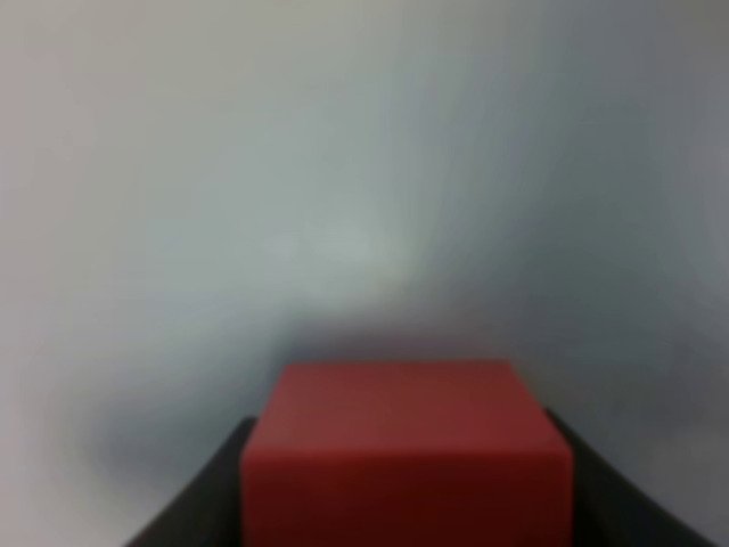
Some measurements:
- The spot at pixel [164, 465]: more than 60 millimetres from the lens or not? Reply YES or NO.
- YES
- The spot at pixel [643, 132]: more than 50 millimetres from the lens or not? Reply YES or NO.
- YES
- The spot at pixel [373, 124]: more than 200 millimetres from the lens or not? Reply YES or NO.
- NO
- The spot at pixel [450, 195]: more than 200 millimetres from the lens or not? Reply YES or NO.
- NO
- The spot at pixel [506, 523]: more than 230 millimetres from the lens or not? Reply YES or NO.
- NO
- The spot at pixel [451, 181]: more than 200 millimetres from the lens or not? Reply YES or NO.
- NO
